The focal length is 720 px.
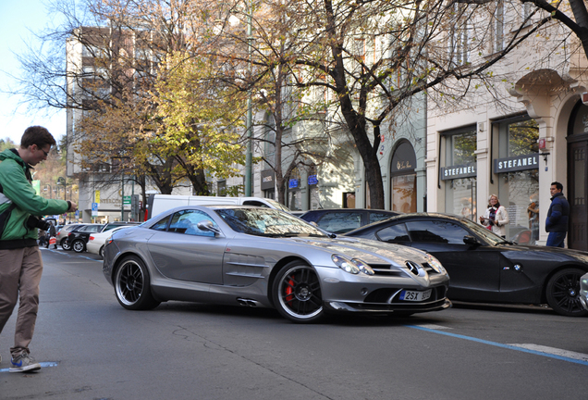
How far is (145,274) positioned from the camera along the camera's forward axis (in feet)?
30.8

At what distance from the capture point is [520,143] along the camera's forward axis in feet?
69.5

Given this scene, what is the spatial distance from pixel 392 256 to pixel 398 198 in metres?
20.8

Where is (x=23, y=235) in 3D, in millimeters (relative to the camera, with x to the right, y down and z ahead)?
(-2052, 270, 5441)

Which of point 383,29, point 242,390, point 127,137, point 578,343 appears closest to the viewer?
point 242,390

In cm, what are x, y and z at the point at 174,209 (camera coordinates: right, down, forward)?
(-162, 13, 973)

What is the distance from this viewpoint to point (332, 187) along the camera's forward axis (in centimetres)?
3344

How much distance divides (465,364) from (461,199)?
18838mm

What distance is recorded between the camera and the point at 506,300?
9.81 m

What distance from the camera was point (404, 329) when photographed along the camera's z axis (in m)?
7.62

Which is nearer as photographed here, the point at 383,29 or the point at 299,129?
the point at 383,29

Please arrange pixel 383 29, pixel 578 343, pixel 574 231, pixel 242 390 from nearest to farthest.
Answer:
pixel 242 390 → pixel 578 343 → pixel 383 29 → pixel 574 231

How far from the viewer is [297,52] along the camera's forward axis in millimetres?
17266

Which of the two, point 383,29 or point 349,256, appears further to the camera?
point 383,29

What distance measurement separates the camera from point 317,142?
31.5m

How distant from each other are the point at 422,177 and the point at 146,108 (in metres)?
12.3

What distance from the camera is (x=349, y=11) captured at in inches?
559

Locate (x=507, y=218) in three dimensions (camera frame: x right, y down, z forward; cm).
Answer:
(476, 42, 1602)

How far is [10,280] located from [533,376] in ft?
12.9

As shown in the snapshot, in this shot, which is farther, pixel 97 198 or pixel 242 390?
pixel 97 198

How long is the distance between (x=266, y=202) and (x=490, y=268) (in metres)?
11.2

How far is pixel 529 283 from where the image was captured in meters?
9.63

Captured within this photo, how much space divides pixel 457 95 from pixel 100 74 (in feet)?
71.0
